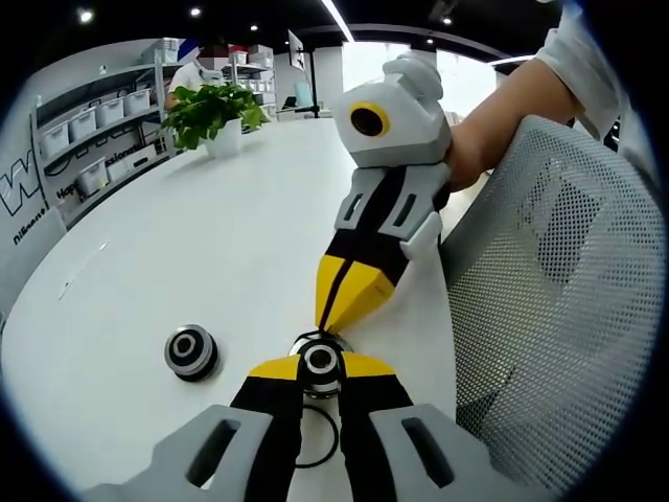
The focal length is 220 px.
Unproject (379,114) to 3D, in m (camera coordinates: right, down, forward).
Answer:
(0.030, -0.086, 0.114)

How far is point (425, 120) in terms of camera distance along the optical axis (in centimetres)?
10.8

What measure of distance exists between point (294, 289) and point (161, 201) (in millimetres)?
447

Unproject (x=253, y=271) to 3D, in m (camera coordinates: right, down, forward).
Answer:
(-0.077, 0.016, 0.210)

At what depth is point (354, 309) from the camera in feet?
0.41

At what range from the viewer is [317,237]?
25.0 cm

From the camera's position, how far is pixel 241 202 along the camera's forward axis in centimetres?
33.8

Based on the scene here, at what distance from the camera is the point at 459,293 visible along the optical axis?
0.20 m

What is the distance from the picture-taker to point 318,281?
145 millimetres

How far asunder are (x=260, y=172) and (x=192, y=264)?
30.9cm

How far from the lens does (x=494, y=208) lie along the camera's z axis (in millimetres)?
173

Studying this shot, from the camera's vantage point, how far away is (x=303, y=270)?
21.0cm

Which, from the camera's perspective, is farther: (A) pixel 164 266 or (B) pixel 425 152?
(A) pixel 164 266

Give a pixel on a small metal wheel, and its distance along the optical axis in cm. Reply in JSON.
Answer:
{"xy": [321, 361], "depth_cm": 12.8}

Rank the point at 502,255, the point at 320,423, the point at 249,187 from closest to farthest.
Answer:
the point at 320,423, the point at 502,255, the point at 249,187

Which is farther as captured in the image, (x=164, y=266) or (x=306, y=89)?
(x=306, y=89)

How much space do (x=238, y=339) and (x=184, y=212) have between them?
0.30 m

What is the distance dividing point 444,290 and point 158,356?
0.26 metres
